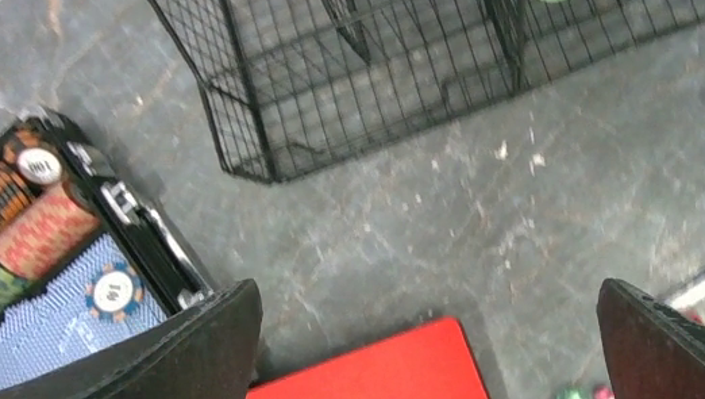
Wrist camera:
Prompt: i need the depth for point column 88, row 241
In meters, please. Format: JSON
Response: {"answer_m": 0.440}

Prompt: what is distance of point column 462, row 269 to the camera
In meters, please. Format: JSON
Response: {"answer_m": 0.384}

Prompt: Tell me how far into the scene point column 404, row 199 sits, measured from the camera. In meters, please. Format: JSON
Response: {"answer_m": 0.402}

Prompt: Now find how far point column 15, row 100 is from point column 339, row 219. In meters, please. Format: JSON
Response: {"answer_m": 0.287}

Prompt: In this picture, how far from the camera is point column 66, row 383, in meters? Format: JSON
Response: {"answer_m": 0.089}

Prompt: What's the z-distance of point column 184, row 248 from the camera, in meters? Format: JSON
Response: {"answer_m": 0.445}

Prompt: distance camera point column 15, row 100
In meters, please. Format: JSON
Response: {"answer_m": 0.505}

Prompt: How far from the camera would you say point column 339, row 219 is, in meters? Format: JSON
Response: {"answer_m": 0.414}

